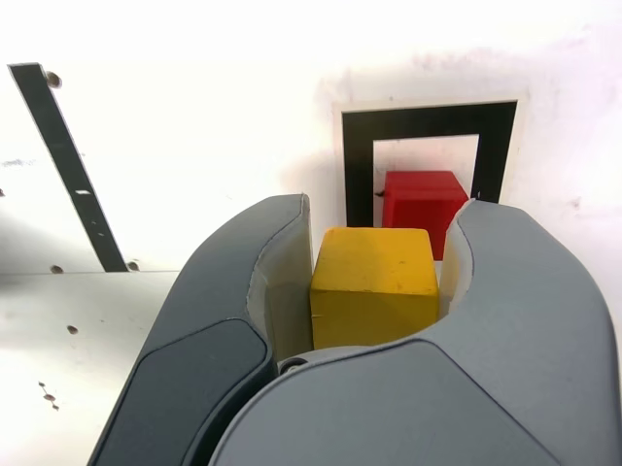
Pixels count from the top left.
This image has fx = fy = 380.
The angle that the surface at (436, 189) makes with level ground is 88 degrees.
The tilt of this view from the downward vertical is 32 degrees.
